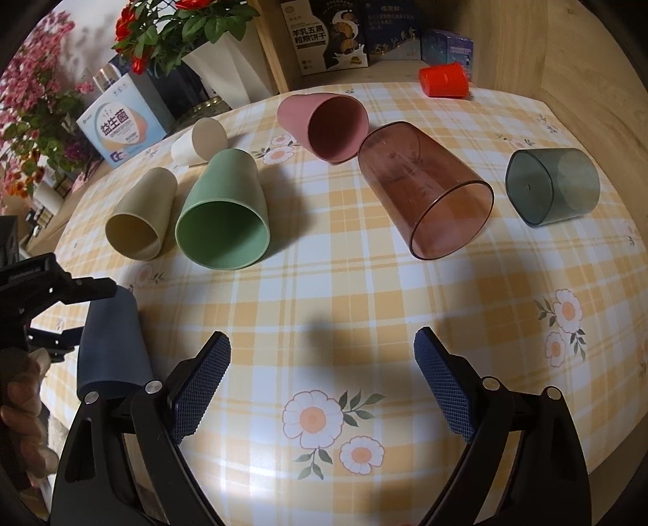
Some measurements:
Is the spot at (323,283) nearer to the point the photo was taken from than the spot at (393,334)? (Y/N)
N.
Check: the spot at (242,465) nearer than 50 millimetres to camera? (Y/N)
N.
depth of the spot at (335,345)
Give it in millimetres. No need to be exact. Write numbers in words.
One hundred fifty-seven millimetres.
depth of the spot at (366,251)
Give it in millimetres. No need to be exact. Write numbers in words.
One hundred eighty-seven millimetres.
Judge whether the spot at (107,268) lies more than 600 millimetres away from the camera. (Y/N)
N.
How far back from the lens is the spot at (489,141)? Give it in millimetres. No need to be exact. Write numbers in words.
Two hundred twenty-eight millimetres.
